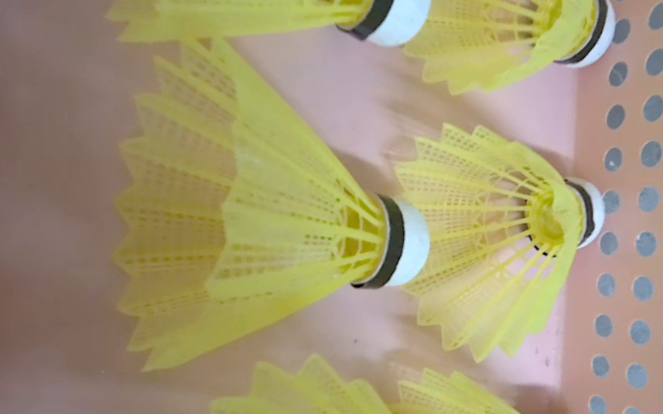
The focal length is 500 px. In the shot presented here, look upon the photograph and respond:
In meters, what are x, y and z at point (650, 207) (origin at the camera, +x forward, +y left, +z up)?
(0.155, -0.110, 0.000)

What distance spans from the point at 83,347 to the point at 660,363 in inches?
6.79

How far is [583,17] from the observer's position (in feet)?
0.496

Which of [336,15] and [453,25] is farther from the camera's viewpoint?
[453,25]

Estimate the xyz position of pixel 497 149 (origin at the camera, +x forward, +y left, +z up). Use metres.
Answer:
(0.165, -0.058, 0.018)

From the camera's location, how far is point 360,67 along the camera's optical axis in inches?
6.46

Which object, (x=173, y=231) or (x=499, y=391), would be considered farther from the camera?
(x=499, y=391)

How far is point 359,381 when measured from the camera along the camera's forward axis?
0.159 metres

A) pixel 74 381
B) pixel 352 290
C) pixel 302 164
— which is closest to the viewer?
pixel 302 164

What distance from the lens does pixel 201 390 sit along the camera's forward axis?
0.145 metres

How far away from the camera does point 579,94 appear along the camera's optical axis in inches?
7.48

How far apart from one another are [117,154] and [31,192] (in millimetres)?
20

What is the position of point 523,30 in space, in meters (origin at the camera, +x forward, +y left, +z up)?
(0.157, -0.062, 0.052)

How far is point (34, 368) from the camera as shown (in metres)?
0.134

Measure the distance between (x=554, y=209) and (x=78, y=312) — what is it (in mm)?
136

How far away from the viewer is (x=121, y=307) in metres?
0.140

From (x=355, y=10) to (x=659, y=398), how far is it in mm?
148

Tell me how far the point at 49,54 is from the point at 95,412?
0.274 ft

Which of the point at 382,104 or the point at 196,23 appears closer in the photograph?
the point at 196,23

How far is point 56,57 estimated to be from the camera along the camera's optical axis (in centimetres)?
13.9

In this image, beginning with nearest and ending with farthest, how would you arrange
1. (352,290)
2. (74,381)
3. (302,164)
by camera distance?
(302,164) → (74,381) → (352,290)

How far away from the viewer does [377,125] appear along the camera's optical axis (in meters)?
0.165

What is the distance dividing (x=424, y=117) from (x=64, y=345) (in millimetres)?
121
